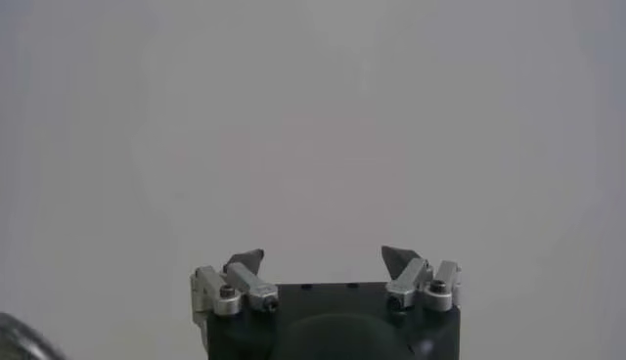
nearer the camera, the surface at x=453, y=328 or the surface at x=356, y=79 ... surface at x=453, y=328
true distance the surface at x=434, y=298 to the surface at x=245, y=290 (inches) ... 3.4
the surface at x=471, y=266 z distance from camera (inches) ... 14.6
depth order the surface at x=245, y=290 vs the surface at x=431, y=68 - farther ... surface at x=431, y=68
